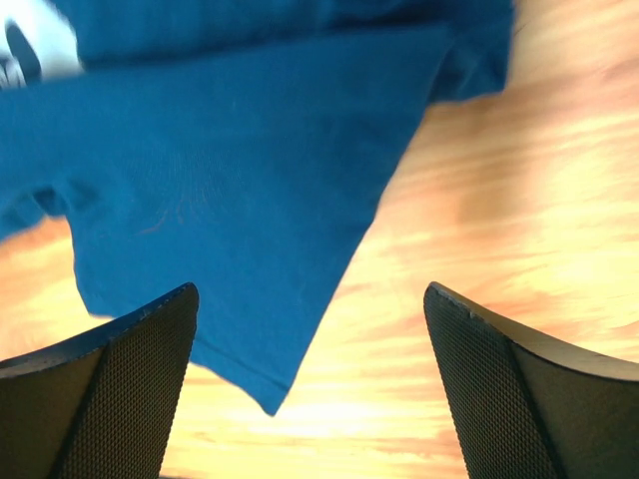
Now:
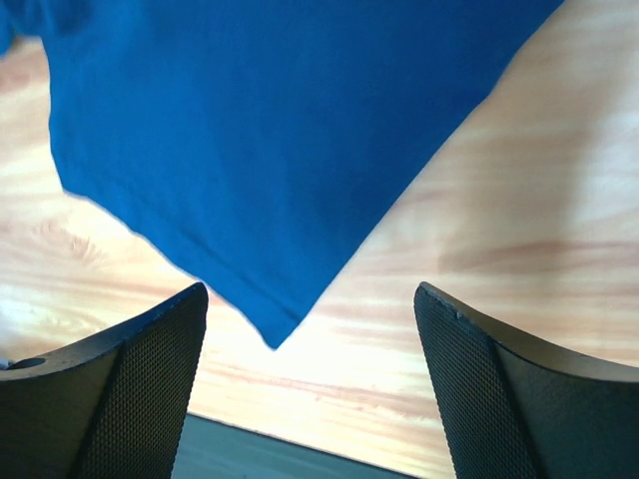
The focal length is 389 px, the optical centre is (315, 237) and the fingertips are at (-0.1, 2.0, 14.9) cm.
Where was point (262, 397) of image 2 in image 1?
[272, 458]
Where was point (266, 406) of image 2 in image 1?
[277, 465]
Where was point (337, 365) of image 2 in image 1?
[326, 421]
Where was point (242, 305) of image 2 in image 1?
[241, 383]
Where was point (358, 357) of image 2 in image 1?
[341, 412]
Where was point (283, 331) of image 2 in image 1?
[276, 400]
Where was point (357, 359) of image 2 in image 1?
[341, 414]
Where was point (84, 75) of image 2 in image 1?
[98, 235]
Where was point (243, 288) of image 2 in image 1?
[240, 370]
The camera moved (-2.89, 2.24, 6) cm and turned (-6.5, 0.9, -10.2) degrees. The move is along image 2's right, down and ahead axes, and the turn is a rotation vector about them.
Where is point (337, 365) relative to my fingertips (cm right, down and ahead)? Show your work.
Match in image 1: (326, 421)
Lens distortion: small
Without the rotation = (326, 421) rotated by (6.5, -0.9, 10.2) degrees = (292, 368)
Shift in x = 292 − 337 = -45 px
Pixels from centre = 292 − 315 = -23 px
Depth = (focal length × move right − pixels from centre × move ahead) ÷ shift = (389 × (-2.89) − (-23) × 6) ÷ (-45) = (-1124.21 − (-138)) ÷ (-45) = -986.21 ÷ (-45) = 21.9 cm
Right of the camera = (x − centre x) × depth ÷ focal length = (337 − 315) × 21.9 ÷ 389 = 1.2 cm
Down from the camera = (y − centre y) × depth ÷ focal length = (365 − 237) × 21.9 ÷ 389 = 7.2 cm
Offset = (right, down, depth) − fingertips = (1.2, 7.2, 21.9) − (-0.1, 2.0, 14.9) = (1.3, 5.2, 7.0) cm
Is that point where the fingertips would close? no
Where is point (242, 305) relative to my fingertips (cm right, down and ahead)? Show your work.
Match in image 1: (241, 383)
Lens distortion: small
Without the rotation = (241, 383) rotated by (6.5, -0.9, 10.2) degrees = (217, 320)
Shift in x = 217 − 242 = -25 px
Pixels from centre = 217 − 315 = -98 px
Depth = (focal length × move right − pixels from centre × move ahead) ÷ shift = (389 × (-2.89) − (-98) × 6) ÷ (-25) = (-1124.21 − (-588)) ÷ (-25) = -536.21 ÷ (-25) = 21.4 cm
Right of the camera = (x − centre x) × depth ÷ focal length = (242 − 315) × 21.4 ÷ 389 = -4.0 cm
Down from the camera = (y − centre y) × depth ÷ focal length = (305 − 237) × 21.4 ÷ 389 = 3.7 cm
Offset = (right, down, depth) − fingertips = (-4.0, 3.7, 21.4) − (-0.1, 2.0, 14.9) = (-3.9, 1.7, 6.5) cm
Is that point where the fingertips would close? no
